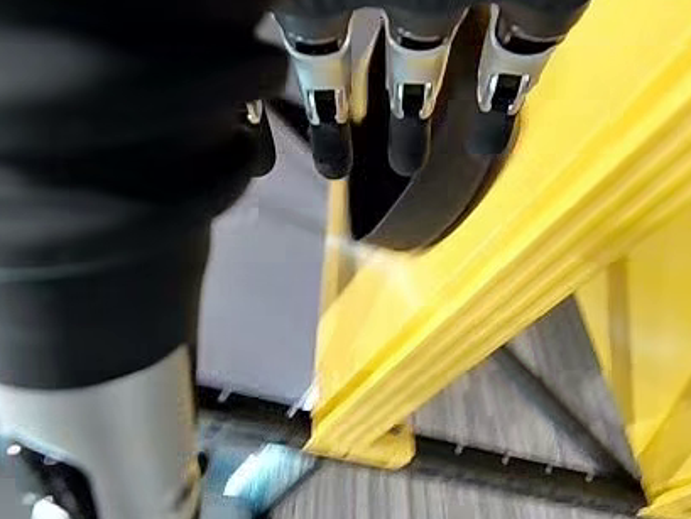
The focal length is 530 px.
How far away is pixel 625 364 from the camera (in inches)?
23.39

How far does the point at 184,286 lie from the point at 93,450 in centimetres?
3.6

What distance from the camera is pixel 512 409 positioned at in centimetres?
97.1

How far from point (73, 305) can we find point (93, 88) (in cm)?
2.8

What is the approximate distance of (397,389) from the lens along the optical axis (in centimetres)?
34.8

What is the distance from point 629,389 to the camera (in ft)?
1.899

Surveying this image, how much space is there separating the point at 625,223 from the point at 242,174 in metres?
0.204

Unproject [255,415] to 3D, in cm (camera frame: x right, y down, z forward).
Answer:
(-6.8, 11.8, 40.7)

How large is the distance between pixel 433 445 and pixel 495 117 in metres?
0.362

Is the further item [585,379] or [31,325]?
[585,379]

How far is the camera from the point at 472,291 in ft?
0.872

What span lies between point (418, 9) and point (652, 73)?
0.495ft

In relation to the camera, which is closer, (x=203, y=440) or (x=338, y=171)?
(x=338, y=171)

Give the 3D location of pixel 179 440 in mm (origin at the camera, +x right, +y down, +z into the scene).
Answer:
(-30, 33, 99)

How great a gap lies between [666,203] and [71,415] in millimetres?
221

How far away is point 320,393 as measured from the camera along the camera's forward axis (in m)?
0.416

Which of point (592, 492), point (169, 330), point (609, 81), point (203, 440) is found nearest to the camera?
point (169, 330)

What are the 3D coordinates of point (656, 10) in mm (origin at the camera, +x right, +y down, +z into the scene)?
(122, -97, 205)

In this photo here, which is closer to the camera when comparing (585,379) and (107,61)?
(107,61)

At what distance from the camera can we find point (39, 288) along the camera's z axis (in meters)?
0.063

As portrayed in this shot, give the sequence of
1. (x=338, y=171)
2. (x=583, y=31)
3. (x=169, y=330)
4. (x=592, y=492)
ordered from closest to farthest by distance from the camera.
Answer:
(x=169, y=330) → (x=338, y=171) → (x=583, y=31) → (x=592, y=492)

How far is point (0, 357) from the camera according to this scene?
7.0 cm

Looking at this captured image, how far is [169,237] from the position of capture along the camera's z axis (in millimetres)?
65
